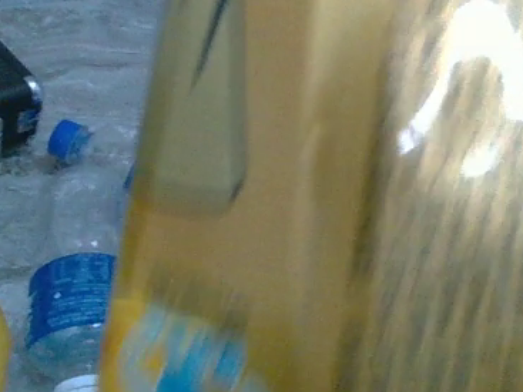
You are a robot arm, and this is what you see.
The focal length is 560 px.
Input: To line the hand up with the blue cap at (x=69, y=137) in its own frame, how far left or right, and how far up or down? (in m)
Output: It's 0.166 m left and 0.126 m down in the gripper's frame.
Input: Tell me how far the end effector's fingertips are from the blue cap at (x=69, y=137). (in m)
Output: About 0.376 m straight-line.
